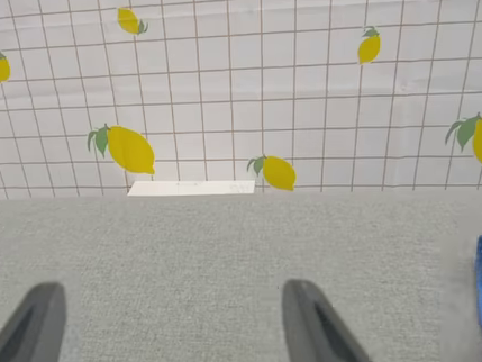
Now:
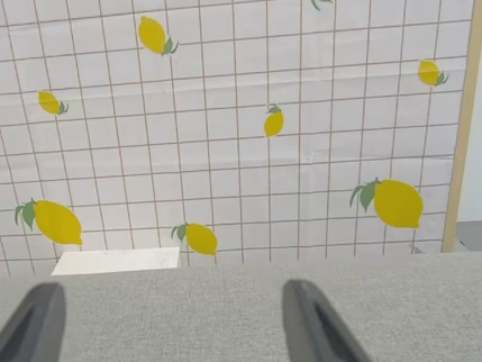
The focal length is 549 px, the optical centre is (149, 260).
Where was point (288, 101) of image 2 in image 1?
[387, 24]
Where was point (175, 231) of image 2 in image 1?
[252, 163]
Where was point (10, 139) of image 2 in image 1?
[86, 60]
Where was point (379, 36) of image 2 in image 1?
out of view
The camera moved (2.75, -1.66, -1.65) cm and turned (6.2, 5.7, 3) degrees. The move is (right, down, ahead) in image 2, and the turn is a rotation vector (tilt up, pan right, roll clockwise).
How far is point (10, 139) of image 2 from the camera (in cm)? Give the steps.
Match in image 1: (86, 60)
Lens distortion: small
With the camera's turn undone = (86, 60) rotated by (-6.2, -5.7, -3) degrees = (24, 127)
Parallax in x = 24 - 10 = 14 px
Pixels from centre = 24 - 149 = -125 px
Depth = (focal length * move right - pixels from centre * move ahead) / parallax = (549 * 2.75 - (-125) * (-1.65)) / 14 = (1509.75 - 206.25) / 14 = 1303.5 / 14 = 93.1 cm
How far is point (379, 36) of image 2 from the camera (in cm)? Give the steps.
Match in image 1: out of view, so can't triangulate
Estimated depth ≈ 81.2 cm
